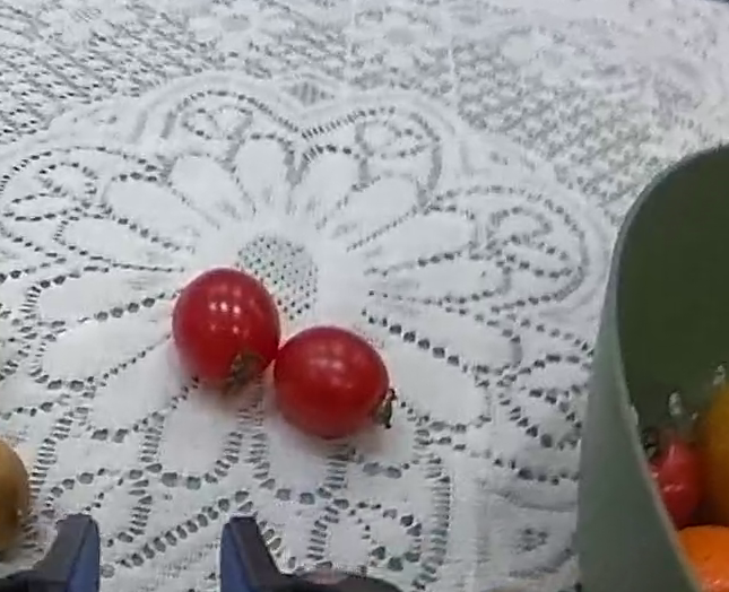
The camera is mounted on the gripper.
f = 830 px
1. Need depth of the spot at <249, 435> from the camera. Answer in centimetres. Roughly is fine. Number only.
23
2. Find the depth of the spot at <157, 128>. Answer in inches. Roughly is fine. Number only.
13
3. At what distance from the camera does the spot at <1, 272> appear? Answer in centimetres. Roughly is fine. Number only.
26
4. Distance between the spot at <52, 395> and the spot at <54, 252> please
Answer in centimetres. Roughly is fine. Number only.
6
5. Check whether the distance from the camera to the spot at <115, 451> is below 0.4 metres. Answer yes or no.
Yes
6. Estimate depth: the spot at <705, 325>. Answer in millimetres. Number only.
233
